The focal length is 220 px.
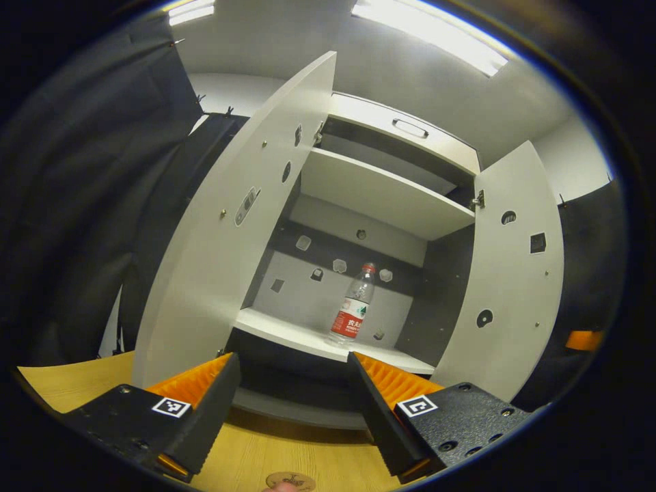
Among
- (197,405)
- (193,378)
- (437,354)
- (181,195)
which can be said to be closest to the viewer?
(197,405)

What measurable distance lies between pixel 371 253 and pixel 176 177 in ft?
3.095

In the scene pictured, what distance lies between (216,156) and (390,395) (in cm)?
117.6

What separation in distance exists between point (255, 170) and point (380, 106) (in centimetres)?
59.1

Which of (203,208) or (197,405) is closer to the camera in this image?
(197,405)

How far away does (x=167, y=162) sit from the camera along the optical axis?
2.479ft

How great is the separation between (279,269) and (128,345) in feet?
2.632

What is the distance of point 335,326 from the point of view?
47.6cm

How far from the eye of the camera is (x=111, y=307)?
515 mm

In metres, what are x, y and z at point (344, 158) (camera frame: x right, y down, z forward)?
(0.045, -0.237, 0.488)

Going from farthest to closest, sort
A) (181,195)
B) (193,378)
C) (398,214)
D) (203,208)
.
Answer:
1. (181,195)
2. (398,214)
3. (203,208)
4. (193,378)

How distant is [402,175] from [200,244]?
71.8cm

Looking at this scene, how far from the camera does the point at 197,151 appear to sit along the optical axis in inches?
34.23

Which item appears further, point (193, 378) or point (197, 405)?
point (193, 378)

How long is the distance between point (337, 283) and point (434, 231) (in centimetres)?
38.3

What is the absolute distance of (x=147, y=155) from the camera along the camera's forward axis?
609 mm

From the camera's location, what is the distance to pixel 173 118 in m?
0.678

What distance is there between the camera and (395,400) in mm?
78

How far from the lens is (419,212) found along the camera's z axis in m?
0.602

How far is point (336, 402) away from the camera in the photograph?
0.461 meters

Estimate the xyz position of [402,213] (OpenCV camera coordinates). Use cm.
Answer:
(23.3, -11.3, 64.7)

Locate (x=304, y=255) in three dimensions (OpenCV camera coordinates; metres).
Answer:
(-0.076, 0.034, 0.705)

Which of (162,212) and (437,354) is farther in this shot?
(162,212)
